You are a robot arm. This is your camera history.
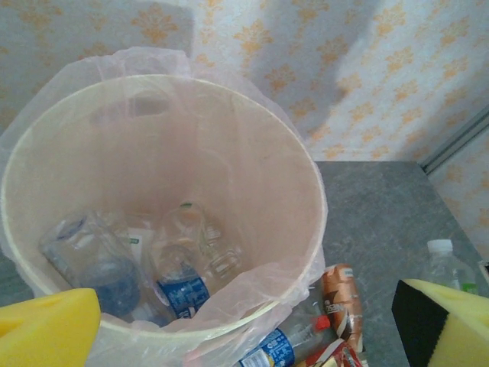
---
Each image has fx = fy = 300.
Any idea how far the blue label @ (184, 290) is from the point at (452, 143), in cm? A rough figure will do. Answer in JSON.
{"answer_cm": 80}
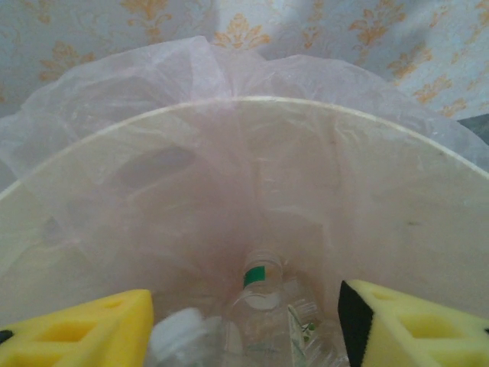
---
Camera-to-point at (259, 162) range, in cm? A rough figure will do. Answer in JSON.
{"answer_cm": 17}
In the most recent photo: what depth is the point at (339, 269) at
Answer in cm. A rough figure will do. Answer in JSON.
{"answer_cm": 25}
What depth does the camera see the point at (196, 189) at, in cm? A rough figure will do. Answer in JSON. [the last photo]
{"answer_cm": 19}
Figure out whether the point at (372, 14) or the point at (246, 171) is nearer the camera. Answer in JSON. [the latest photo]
{"answer": "point at (246, 171)"}
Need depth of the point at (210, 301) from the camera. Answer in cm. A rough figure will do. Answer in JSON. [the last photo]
{"answer_cm": 30}
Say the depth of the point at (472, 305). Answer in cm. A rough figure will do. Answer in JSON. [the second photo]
{"answer_cm": 16}
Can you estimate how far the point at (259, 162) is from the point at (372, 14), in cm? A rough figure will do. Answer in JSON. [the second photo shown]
{"answer_cm": 22}
